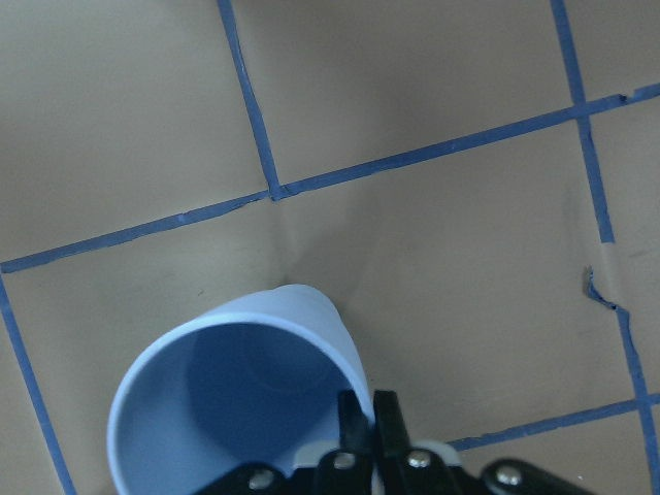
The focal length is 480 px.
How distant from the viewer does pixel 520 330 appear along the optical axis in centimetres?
38.0

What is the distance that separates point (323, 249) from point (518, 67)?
203 millimetres

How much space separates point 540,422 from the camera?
1.271ft

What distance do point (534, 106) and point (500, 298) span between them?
5.91 inches

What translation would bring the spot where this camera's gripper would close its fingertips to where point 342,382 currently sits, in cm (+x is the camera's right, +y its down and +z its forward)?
(-0.8, 0.5, 6.5)

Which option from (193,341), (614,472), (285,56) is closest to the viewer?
(193,341)

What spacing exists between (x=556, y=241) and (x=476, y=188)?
75mm

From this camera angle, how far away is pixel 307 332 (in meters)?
0.141

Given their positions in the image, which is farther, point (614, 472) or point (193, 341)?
point (614, 472)

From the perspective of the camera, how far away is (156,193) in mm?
380

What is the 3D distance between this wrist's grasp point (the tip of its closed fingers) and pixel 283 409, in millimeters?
72

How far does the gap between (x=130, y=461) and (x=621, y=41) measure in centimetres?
41.1

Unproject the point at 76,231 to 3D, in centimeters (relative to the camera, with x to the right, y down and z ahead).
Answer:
(-21.0, -1.0, 38.5)

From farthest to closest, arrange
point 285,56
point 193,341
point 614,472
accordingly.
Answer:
point 614,472 > point 285,56 > point 193,341

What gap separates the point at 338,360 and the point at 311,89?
274 millimetres

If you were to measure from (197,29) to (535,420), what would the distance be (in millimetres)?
410

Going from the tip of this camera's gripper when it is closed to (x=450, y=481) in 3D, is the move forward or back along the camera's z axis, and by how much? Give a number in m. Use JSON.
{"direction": "back", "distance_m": 0.054}

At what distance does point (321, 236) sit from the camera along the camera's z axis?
37.8 centimetres

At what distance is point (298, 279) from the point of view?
1.255 ft

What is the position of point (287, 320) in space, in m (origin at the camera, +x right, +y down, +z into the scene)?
(-0.015, 0.023, 0.142)

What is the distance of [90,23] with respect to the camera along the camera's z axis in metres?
0.368

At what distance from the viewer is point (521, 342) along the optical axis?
38.1cm

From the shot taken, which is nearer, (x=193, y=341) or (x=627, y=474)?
(x=193, y=341)

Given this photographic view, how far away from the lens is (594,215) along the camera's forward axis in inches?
14.52

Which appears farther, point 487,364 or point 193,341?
point 487,364

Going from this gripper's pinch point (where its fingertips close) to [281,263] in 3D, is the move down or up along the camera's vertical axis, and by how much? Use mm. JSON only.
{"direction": "up", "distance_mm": 45}

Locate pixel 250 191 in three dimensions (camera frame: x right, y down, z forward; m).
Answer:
(-0.068, -0.042, 0.377)
